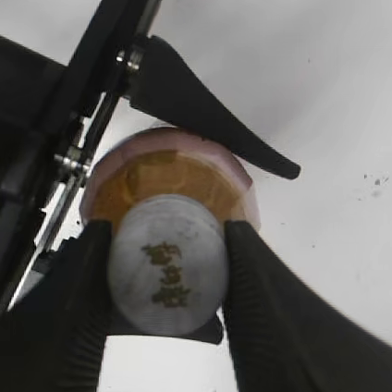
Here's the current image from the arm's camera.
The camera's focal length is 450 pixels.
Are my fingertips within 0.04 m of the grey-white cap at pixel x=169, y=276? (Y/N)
Y

